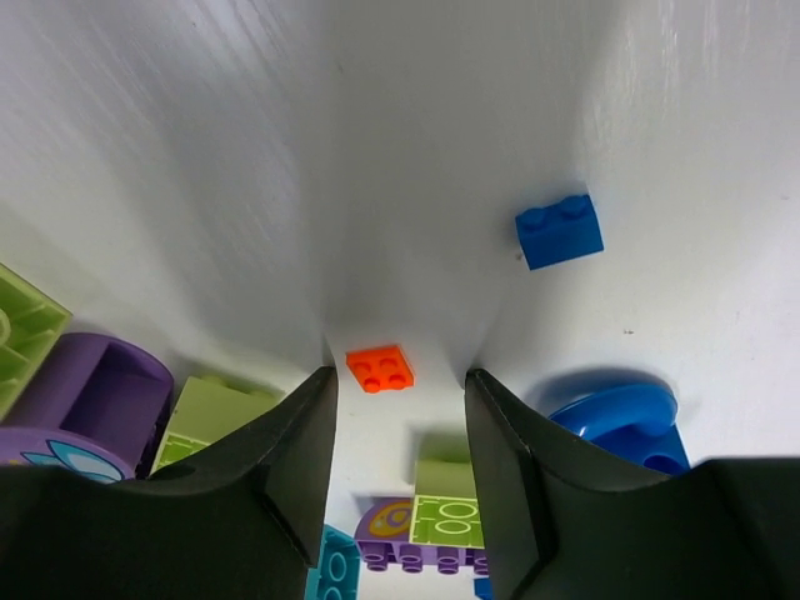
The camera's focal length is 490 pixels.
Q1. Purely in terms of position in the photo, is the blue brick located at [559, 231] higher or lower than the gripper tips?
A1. higher

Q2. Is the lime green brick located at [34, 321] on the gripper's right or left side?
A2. left

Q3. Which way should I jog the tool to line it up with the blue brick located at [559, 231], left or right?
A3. right

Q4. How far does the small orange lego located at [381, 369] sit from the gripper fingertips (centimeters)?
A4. 0.9cm

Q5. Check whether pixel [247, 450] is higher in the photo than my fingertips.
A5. no

